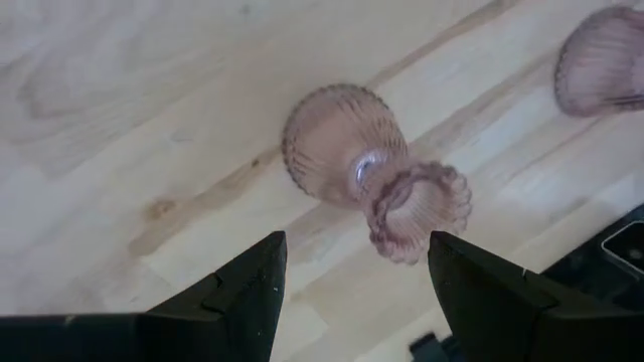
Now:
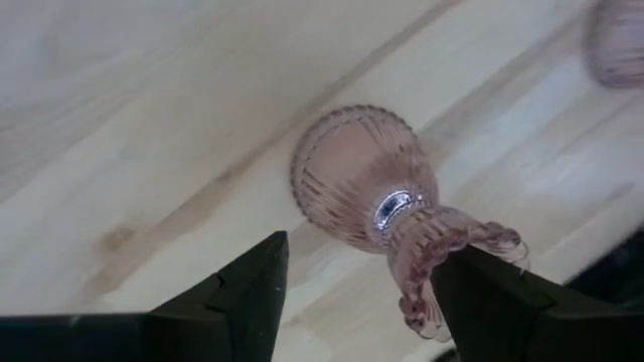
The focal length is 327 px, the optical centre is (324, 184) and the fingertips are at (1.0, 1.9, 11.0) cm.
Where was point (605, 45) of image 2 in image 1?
[566, 81]
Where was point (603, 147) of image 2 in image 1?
[564, 165]
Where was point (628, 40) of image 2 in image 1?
[586, 79]
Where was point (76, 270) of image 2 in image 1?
[122, 234]
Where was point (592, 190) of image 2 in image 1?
[554, 200]
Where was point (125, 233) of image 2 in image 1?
[166, 204]
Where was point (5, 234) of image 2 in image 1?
[66, 198]
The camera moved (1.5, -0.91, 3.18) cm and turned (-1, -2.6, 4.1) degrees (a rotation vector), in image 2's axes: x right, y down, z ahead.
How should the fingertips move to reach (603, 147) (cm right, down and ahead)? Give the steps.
Same point in image 1: (564, 165)
Lens distortion: small
Without the rotation = (564, 165) rotated by (1, 2.6, -4.1) degrees = (586, 140)
Shift in x = 586 - 603 = -17 px
Pixels from centre = 586 - 324 = 262 px
Depth = (focal length · move right - pixels from centre · move ahead) / shift = (327 · 1.5 - 262 · 3.18) / (-17) = (490.5 - 833.16) / (-17) = -342.66 / (-17) = 20.2 cm
Right of the camera ≈ 17.5 cm
Down from the camera ≈ -2.3 cm
From the fingertips = (right, down, depth) - fingertips = (17.5, -2.3, 20.2) - (1.0, 1.9, 11.0) = (16.5, -4.2, 9.2) cm
Between the fingers? no
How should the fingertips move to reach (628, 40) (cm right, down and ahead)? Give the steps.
Same point in image 1: (586, 79)
Lens distortion: small
Without the rotation = (586, 79) rotated by (1, 2.6, -4.1) degrees = (604, 49)
Shift in x = 604 - 628 = -24 px
Pixels from centre = 604 - 324 = 280 px
Depth = (focal length · move right - pixels from centre · move ahead) / shift = (327 · 1.5 - 280 · 3.18) / (-24) = (490.5 - 890.4) / (-24) = -399.9 / (-24) = 16.7 cm
Right of the camera ≈ 15.7 cm
Down from the camera ≈ -7.4 cm
From the fingertips = (right, down, depth) - fingertips = (15.7, -7.4, 16.7) - (1.0, 1.9, 11.0) = (14.7, -9.3, 5.7) cm
Between the fingers? no
